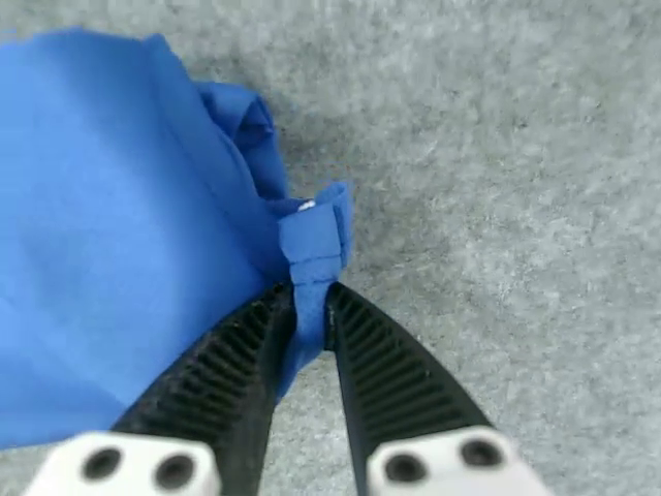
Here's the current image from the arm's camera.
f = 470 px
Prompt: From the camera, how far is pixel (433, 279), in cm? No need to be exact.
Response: Close to 17 centimeters.

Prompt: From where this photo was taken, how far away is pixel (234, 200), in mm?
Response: Looks like 117 millimeters.

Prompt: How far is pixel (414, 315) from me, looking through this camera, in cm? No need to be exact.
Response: Maybe 17 centimeters.

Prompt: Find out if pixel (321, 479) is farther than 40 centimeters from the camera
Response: no

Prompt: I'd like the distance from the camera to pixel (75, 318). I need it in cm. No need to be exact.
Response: 11 centimeters from the camera.

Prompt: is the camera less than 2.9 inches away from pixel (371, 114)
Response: no

